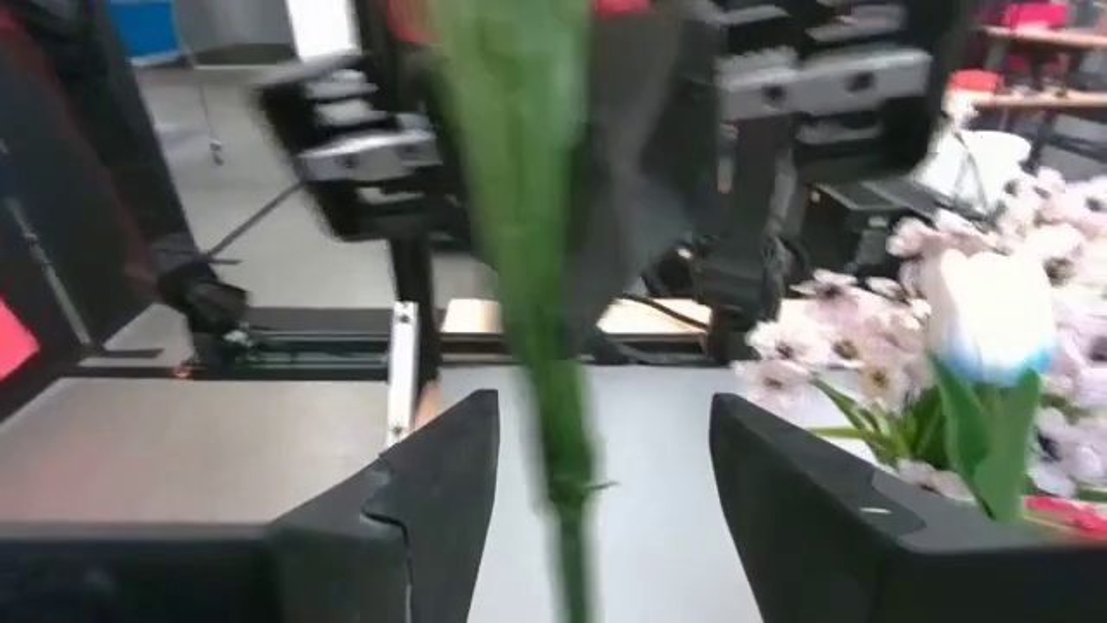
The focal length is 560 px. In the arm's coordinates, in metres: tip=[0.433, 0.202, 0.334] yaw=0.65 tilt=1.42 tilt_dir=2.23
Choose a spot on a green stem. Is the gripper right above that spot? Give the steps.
Green stem: at (545, 346)
Going straight down, the gripper lands at: (610, 408)
Offset right in the picture ≈ -0.011 m
Offset up in the picture ≈ -0.011 m, ignoring height (the point only appears above the landing spot because of the viewpoint)
Picture right, in the arm's axes = (cos(yaw), sin(yaw)) = (cos(0.65), sin(0.65)) = (0.796, 0.605)
Picture up, in the arm's axes = (-sin(yaw), cos(yaw)) = (-0.605, 0.796)
Move = offset right · picture right + offset up · picture up = -0.011 · (0.796, 0.605) + (-0.011) · (-0.605, 0.796) = (-0.002, -0.015) m
New position = tip + move = (0.433, 0.202) + (-0.002, -0.015) = (0.431, 0.187) m
Distance to move = √((-0.002)² + (-0.015)²) = 0.015 m
Lined up (within 0.02 m)? 0.015 < 0.02, so yes
